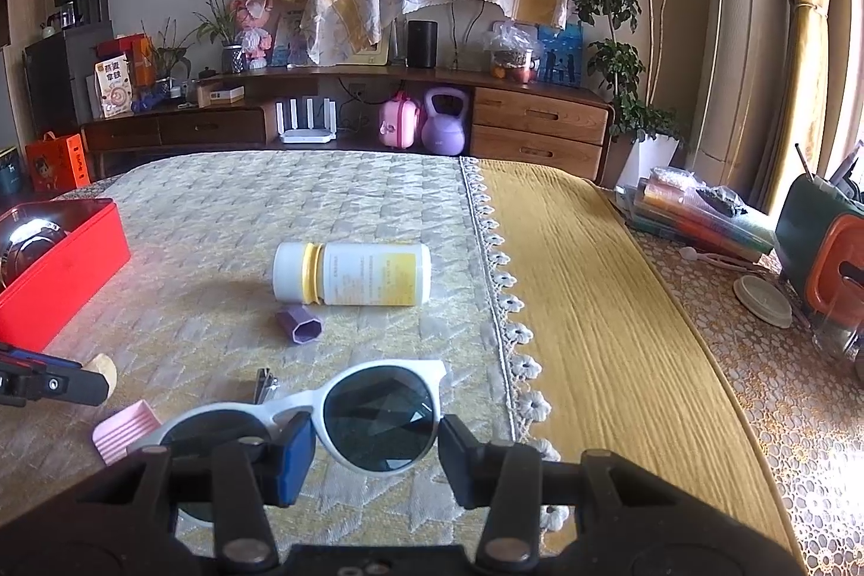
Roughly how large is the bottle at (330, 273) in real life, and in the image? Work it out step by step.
Real span ≈ 10.9 cm
Endpoints: (272, 273), (430, 275)
Apparent span = √((430 - 272)² + (275 - 273)²) = 158 px
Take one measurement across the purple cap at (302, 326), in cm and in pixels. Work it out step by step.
Real span ≈ 3.1 cm
Endpoints: (282, 308), (315, 338)
Apparent span = √((315 - 282)² + (338 - 308)²) = 45 px
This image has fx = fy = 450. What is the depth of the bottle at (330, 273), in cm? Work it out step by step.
Depth = focal length · real span / apparent span = 450 · 10.9 / 158 = 31.0 cm
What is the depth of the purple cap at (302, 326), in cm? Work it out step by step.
Depth = focal length · real span / apparent span = 450 · 3.1 / 45 = 31.0 cm
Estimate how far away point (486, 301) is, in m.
0.34
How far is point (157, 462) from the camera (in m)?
0.08
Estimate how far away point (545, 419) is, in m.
0.24
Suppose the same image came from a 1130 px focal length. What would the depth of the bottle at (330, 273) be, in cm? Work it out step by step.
Depth = focal length · real span / apparent span = 1130 · 10.9 / 158 = 78.0 cm
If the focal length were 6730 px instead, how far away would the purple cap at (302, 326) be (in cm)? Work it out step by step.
Depth = focal length · real span / apparent span = 6730 · 3.1 / 45 = 463.6 cm
